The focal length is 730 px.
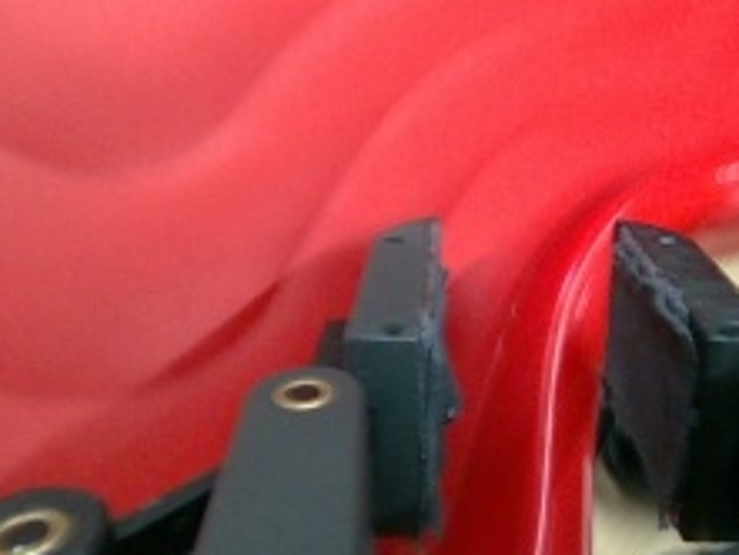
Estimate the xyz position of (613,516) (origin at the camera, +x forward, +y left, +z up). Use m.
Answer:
(0.416, -0.145, -0.142)

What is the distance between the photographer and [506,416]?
4.32 inches

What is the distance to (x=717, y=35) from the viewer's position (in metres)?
0.172

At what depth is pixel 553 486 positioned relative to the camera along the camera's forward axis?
100mm

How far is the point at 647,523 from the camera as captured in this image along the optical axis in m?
0.415

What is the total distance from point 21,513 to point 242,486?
0.018m

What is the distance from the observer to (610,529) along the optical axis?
41.2cm

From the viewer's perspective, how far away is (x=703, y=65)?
0.166m

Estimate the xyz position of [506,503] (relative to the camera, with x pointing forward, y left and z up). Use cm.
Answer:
(10.4, -2.0, -3.3)

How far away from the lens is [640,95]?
155mm

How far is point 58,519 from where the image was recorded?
6.1 centimetres

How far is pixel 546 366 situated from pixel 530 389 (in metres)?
0.010

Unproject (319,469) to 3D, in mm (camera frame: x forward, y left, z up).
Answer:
(62, 4, -16)

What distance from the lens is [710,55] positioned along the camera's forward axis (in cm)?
16.9
